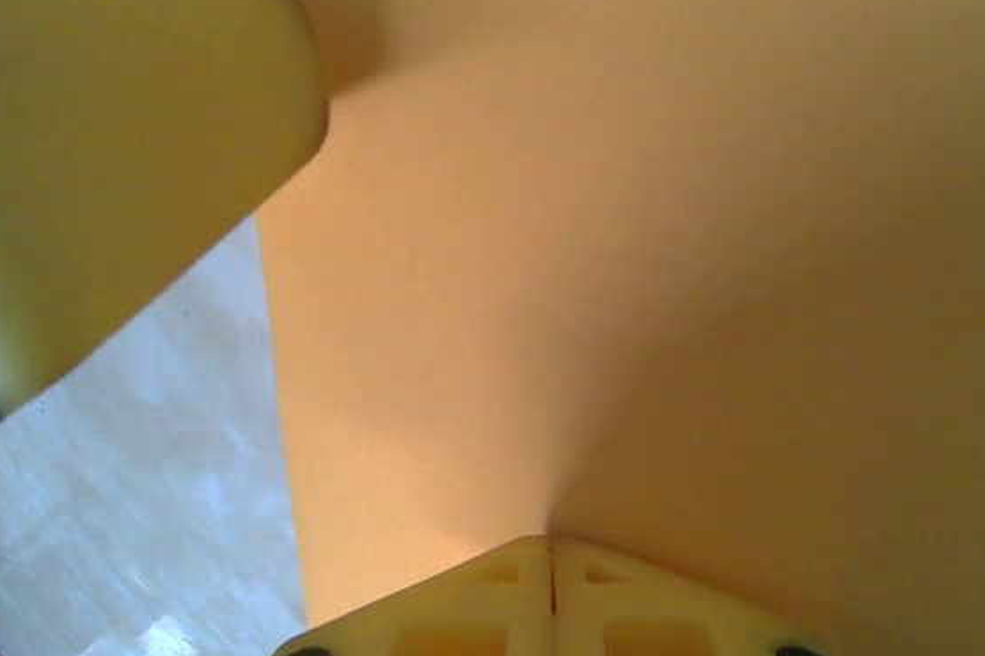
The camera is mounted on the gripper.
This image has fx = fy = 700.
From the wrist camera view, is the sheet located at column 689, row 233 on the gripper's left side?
no
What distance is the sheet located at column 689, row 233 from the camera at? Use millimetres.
67 mm
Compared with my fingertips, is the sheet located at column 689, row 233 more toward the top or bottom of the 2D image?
top
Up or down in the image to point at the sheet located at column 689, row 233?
up
